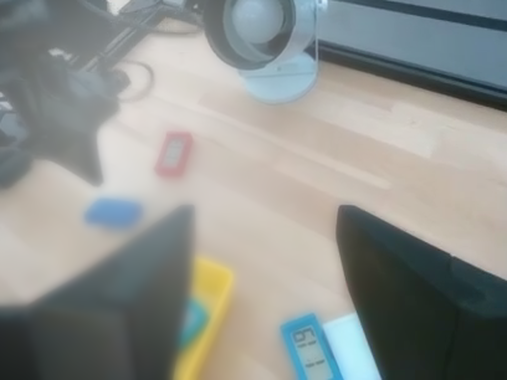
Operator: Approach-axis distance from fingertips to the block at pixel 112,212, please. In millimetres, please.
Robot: 327 mm
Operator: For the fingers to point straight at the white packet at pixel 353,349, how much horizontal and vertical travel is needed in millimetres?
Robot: 92 mm right and 225 mm down
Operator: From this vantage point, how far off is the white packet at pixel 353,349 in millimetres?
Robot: 348 mm
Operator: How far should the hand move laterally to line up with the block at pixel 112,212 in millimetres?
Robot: 157 mm left
